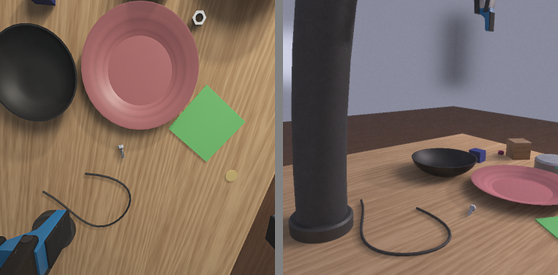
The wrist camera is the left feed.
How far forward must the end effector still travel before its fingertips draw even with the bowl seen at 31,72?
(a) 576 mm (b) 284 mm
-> b
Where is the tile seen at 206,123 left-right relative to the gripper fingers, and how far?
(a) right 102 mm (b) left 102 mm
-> a
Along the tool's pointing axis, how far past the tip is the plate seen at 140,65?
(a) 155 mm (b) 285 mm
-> b
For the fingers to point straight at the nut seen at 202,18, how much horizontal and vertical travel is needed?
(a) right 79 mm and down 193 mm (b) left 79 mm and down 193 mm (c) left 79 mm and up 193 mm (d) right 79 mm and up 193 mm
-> d
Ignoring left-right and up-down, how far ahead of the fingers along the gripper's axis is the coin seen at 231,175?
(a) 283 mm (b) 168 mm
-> a
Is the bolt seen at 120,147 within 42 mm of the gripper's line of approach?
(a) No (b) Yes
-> a
